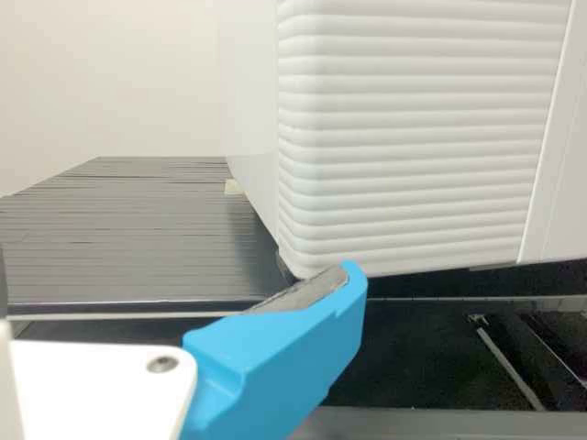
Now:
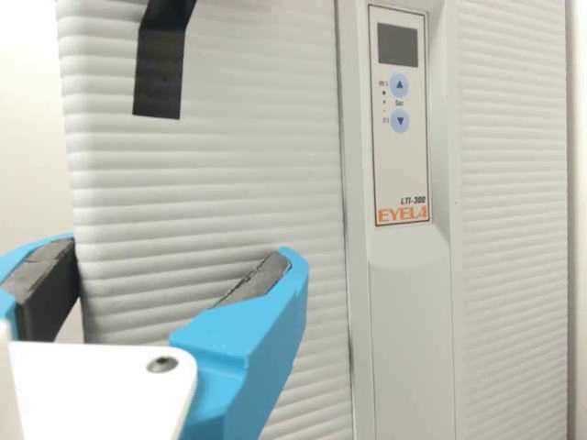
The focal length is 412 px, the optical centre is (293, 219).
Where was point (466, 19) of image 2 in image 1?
out of view
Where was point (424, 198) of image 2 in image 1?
out of view
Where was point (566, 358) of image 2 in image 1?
out of view
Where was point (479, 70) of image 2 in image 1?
out of view
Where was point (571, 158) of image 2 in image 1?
out of view
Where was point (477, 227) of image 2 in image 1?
out of view
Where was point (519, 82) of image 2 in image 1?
out of view
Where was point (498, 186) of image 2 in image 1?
out of view
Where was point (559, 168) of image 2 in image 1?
out of view
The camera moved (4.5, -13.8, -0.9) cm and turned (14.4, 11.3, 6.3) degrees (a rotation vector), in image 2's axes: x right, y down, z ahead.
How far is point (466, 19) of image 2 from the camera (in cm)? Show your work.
In image 1: out of view, so can't triangulate
Depth ≈ 21.1 cm
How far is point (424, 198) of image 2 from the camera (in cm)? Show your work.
In image 1: out of view, so can't triangulate
Depth ≈ 20.4 cm
